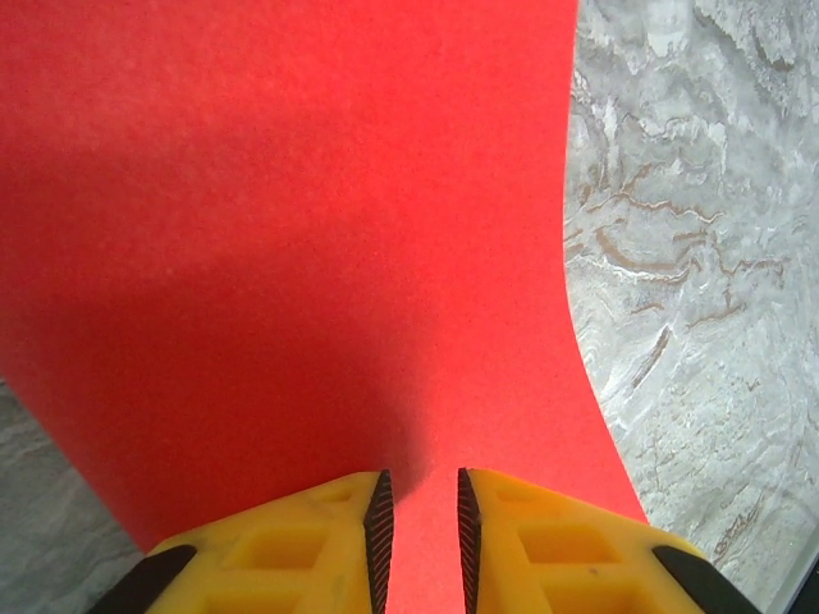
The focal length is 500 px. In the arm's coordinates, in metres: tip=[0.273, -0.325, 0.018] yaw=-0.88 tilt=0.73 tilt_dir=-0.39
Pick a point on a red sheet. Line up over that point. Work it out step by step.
Red sheet: at (320, 230)
Where the gripper would land: (404, 484)
Gap right in the image ≈ -0.018 m
Gap up in the image ≈ 0.049 m
Image right, in the arm's axes = (cos(yaw), sin(yaw)) = (cos(-0.88), sin(-0.88)) = (0.637, -0.771)
Image up, in the arm's axes = (-sin(yaw), cos(yaw)) = (0.771, 0.637)
Move = gap right * image right + gap up * image up = -0.018 * (0.637, -0.771) + 0.049 * (0.771, 0.637) = (0.026, 0.045) m
New position = tip + move = (0.273, -0.325) + (0.026, 0.045) = (0.299, -0.280) m
Length of the move = sqrt(0.026^2 + 0.045^2) = 0.052 m
Lined up already (within 0.02 m)? 0.052 >= 0.02, so no
